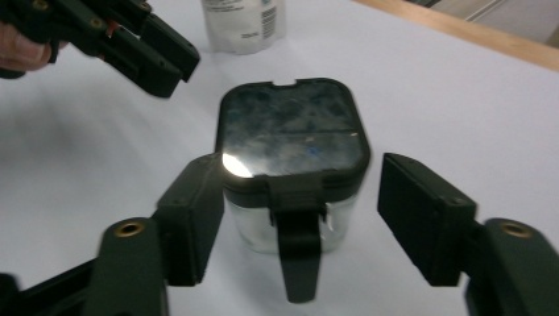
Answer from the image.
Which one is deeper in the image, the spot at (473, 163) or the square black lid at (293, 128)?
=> The spot at (473, 163)
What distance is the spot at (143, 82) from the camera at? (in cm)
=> 18.4 centimeters
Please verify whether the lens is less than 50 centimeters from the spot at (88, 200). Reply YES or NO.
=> YES
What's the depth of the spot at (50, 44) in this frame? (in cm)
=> 18.7 centimeters
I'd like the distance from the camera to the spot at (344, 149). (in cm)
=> 12.7 centimeters
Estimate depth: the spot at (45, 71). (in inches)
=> 13.4 inches
